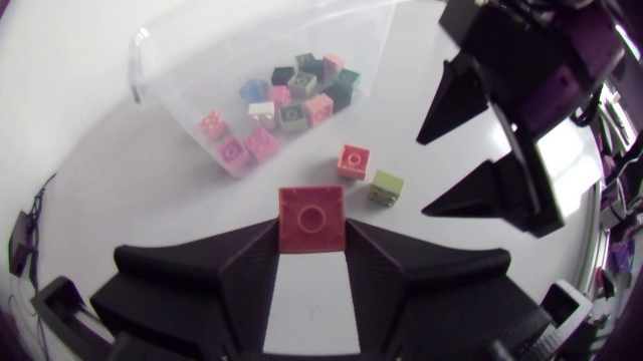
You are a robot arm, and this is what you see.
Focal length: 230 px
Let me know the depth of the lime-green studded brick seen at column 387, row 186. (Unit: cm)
21.5 cm

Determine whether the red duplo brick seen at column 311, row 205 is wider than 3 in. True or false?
false

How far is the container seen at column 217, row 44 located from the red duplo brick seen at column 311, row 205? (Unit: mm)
108 mm

